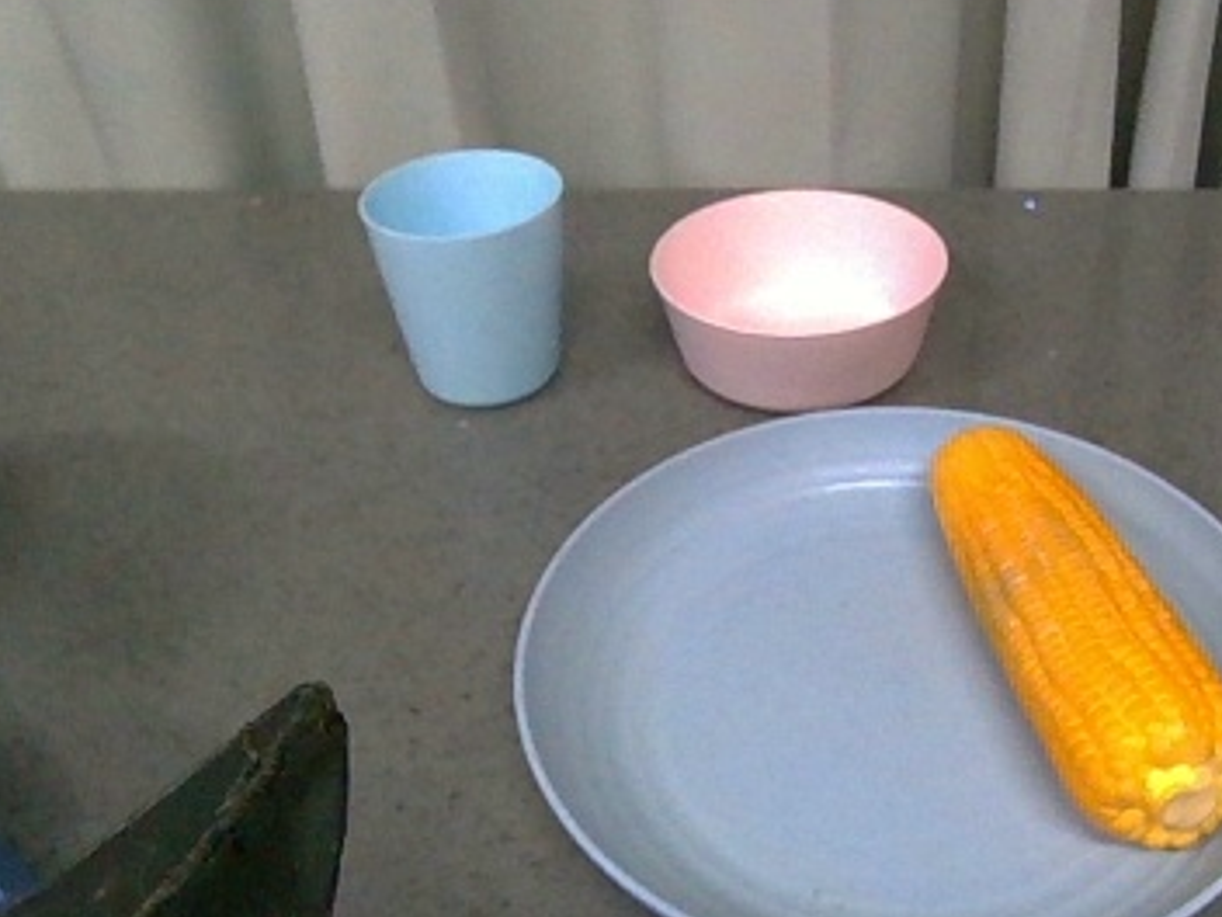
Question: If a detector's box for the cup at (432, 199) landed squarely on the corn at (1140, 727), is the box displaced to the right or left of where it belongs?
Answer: right

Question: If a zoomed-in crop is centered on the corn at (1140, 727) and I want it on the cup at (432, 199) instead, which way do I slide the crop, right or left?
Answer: left

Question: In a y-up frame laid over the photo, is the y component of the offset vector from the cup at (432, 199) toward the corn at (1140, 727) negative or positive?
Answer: negative

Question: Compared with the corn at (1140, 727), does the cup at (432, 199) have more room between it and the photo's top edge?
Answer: no

